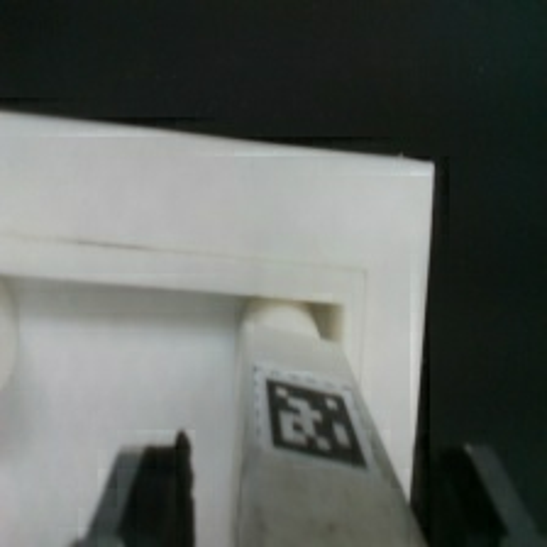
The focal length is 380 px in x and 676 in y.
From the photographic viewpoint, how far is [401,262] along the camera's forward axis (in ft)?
0.409

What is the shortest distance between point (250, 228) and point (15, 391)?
10.0 centimetres

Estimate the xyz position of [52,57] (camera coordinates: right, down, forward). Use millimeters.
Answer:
(-79, -42, 136)

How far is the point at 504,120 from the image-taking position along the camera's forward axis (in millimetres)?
150

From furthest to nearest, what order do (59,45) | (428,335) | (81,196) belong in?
(428,335) > (59,45) > (81,196)

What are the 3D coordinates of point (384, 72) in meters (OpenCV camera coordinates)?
(0.040, -0.042, 0.145)

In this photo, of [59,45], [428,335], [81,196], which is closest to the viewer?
[81,196]

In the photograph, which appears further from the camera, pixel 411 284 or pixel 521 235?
pixel 521 235

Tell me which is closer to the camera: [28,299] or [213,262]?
[213,262]

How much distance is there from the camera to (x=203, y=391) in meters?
0.152

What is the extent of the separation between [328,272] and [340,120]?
4.0cm

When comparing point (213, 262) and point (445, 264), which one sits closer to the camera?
point (213, 262)

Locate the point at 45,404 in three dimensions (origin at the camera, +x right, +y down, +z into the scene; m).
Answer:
(-0.089, 0.029, 0.148)

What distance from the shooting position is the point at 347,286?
12.4 centimetres

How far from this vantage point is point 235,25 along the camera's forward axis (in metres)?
0.140

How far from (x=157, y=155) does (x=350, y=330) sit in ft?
0.223

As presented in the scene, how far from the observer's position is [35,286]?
0.143m

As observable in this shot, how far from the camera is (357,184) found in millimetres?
121

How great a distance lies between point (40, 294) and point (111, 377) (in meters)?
0.030

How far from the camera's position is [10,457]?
0.149 metres

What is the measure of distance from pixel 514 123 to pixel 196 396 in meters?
0.138

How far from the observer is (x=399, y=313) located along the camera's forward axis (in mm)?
126
